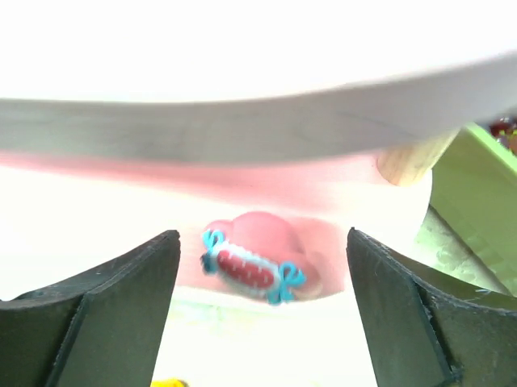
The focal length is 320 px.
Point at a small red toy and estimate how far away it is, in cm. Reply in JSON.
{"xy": [255, 250], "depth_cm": 12.8}
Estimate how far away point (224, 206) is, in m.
0.198
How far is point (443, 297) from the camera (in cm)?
7.1
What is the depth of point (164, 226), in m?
0.197
